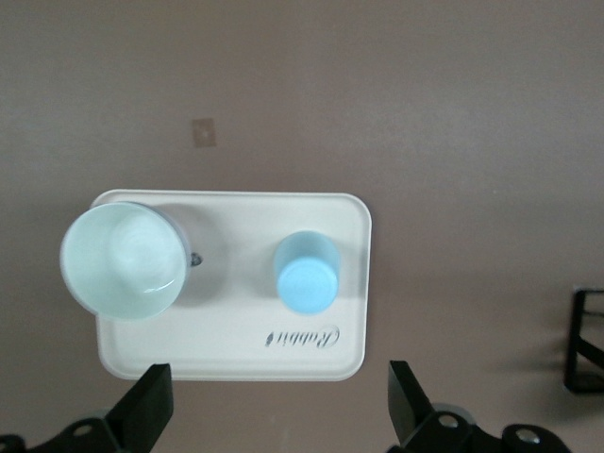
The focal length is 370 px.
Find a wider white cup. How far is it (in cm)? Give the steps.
Pixel: (121, 260)
Endpoints: (60, 261), (190, 261)
Apparent span = 190 − 60 = 130 px
Physical span ≈ 12.4 cm
Depth = focal length × physical span ÷ apparent span = 370 × 12.4 ÷ 130 = 35.3 cm
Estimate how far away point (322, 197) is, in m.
0.403
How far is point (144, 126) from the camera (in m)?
0.385
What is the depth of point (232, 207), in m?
0.401
